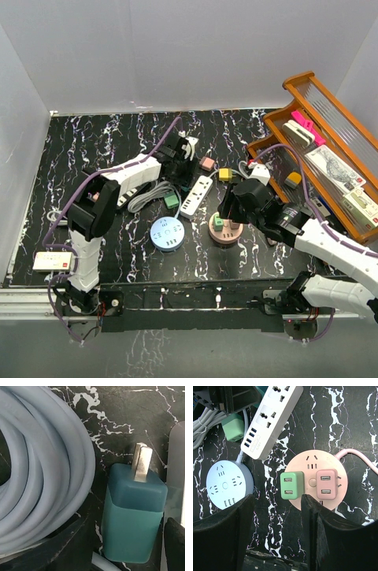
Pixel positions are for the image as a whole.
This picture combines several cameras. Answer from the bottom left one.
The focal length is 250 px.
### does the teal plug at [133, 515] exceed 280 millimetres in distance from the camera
no

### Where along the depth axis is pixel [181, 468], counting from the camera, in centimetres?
Somewhere near 13.3 centimetres.

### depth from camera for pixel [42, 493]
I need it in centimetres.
Around 12.0 centimetres.

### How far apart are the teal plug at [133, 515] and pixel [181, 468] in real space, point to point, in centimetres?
3.9 centimetres

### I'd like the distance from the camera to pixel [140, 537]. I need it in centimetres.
About 12.6 centimetres.

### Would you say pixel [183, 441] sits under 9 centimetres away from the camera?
no

